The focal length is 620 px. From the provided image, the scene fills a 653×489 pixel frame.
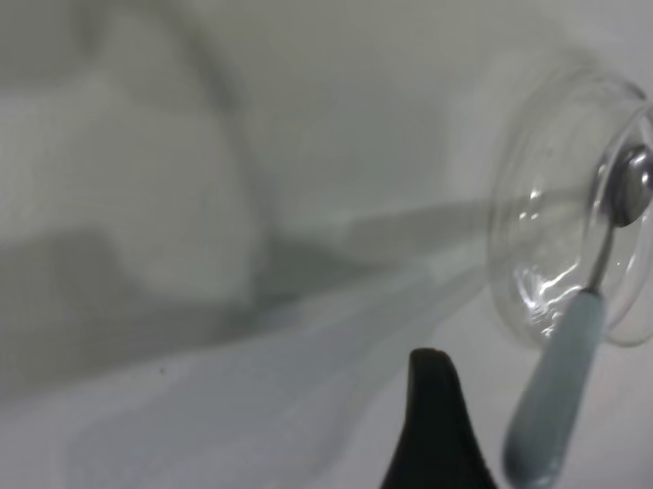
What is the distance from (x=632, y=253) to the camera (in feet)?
0.797

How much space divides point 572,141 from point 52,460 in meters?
0.171

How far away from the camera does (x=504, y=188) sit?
0.185 m

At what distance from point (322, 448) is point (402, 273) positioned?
0.049 meters

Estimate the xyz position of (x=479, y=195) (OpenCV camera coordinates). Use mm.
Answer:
(41, -16, 178)

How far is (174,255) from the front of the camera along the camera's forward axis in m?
0.123

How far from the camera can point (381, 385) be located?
0.554ft

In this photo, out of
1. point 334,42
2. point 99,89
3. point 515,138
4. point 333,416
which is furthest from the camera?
point 515,138

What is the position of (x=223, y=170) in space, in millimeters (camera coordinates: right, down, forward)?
(-22, -16, 127)

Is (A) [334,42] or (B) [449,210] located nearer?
(A) [334,42]

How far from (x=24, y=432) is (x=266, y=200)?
63 mm

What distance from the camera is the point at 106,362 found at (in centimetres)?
11.9

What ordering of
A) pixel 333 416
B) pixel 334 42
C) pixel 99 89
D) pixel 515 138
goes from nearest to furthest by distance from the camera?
pixel 99 89
pixel 334 42
pixel 333 416
pixel 515 138

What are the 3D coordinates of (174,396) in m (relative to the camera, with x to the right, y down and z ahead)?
(-0.033, 0.030, 0.129)

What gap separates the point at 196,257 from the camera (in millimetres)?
126

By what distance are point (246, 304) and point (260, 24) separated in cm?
5.8

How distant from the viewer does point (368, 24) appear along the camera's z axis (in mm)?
142

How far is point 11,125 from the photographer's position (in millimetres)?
102

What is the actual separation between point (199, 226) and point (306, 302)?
34 millimetres

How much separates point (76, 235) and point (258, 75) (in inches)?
1.88

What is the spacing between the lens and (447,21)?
0.517 ft

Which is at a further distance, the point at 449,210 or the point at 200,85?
the point at 449,210

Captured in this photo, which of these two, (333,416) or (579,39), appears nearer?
(333,416)
